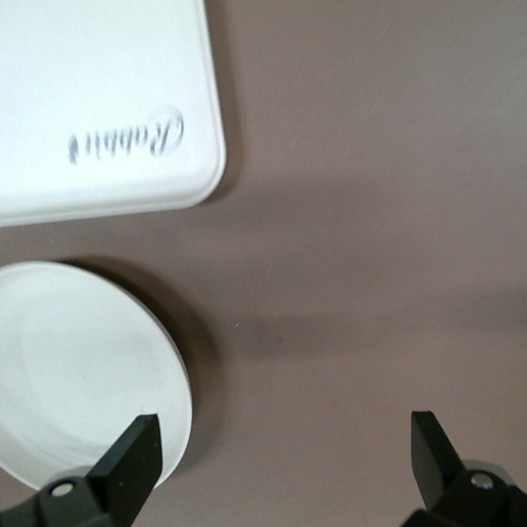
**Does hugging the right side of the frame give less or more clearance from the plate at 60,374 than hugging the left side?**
more

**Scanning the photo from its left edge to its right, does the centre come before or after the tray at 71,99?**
after

